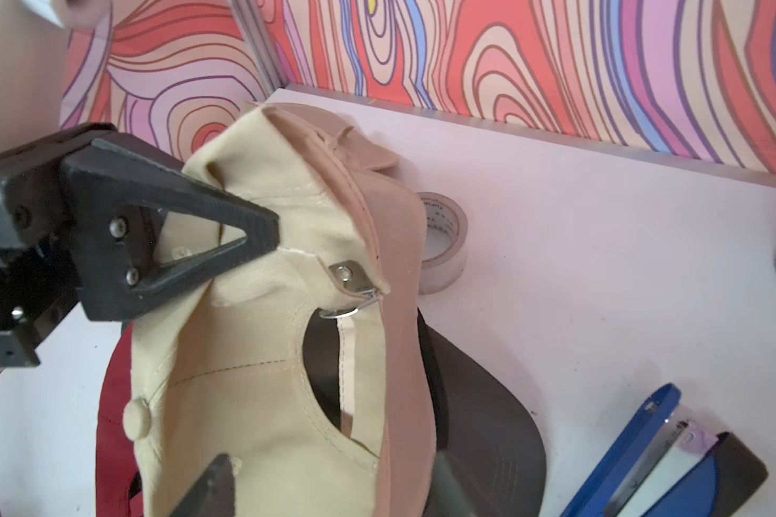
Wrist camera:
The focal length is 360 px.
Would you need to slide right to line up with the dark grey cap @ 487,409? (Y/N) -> Y.
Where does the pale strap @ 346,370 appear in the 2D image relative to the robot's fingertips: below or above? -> Above.
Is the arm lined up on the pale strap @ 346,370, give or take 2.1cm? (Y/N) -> N.
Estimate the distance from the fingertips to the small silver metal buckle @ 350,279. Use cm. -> 7.9cm.
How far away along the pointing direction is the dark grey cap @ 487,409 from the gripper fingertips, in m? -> 0.143m.
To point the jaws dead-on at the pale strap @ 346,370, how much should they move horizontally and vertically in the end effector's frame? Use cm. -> Right: 0.4cm; down: 3.8cm.
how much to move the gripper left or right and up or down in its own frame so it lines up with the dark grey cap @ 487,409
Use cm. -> Right: 11.8cm; down: 12.9cm.
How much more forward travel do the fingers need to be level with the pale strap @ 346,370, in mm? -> 80mm.
